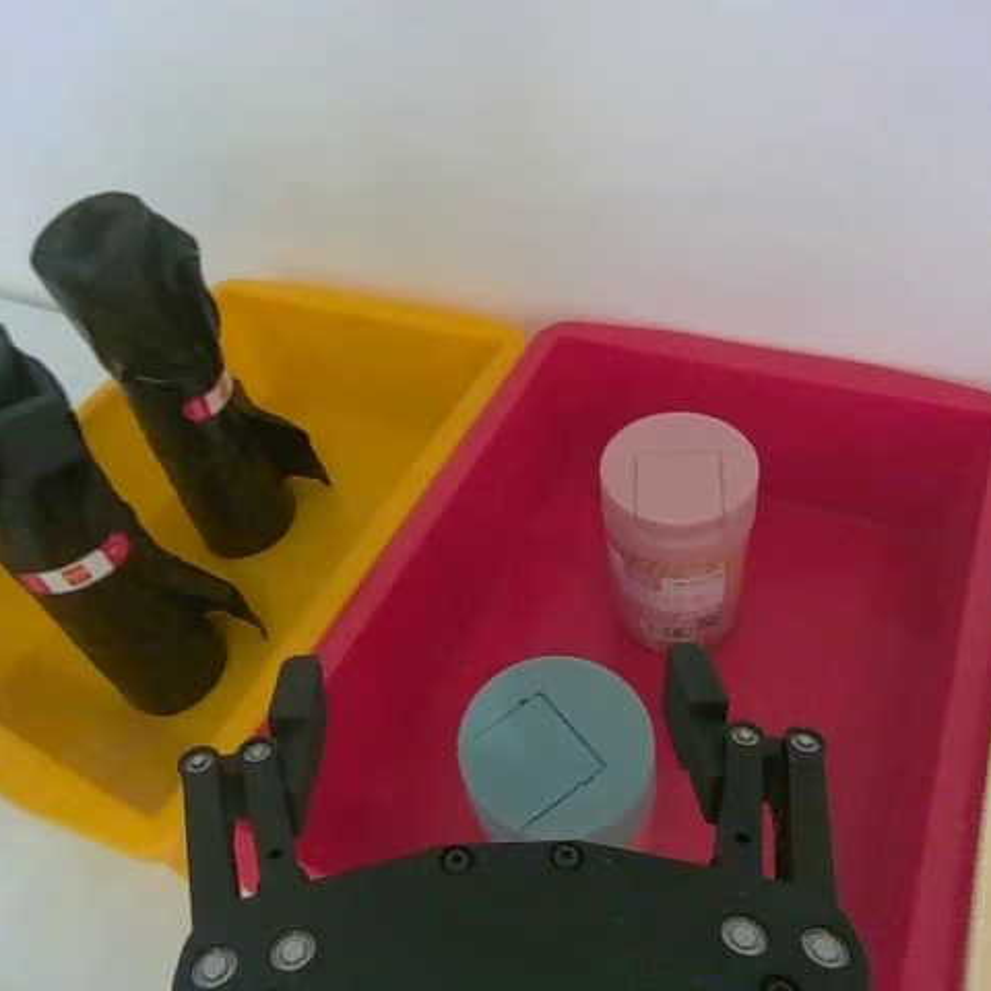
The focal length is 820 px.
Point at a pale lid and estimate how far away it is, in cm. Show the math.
Location: (680, 527)
Endpoints: (601, 474), (756, 474)
Size in pixels = 756 − 601 = 155 px
Physical size ≈ 4.8 cm
Depth = focal length × physical size / size in pixels = 820 × 4.8 / 155 = 25.4 cm
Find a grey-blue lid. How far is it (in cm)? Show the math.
Location: (556, 750)
Endpoints: (457, 744), (655, 754)
Size in pixels = √((655 − 457)² + (754 − 744)²) = 198 px
Physical size ≈ 4.9 cm
Depth = focal length × physical size / size in pixels = 820 × 4.9 / 198 = 20.3 cm
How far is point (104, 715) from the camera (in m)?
0.330
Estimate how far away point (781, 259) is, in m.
0.293
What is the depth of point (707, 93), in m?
0.264
